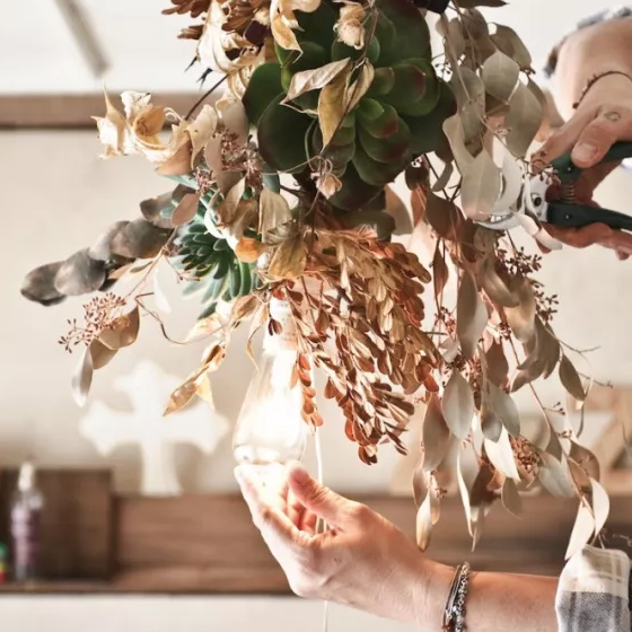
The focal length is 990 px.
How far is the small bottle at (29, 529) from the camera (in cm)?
223.4
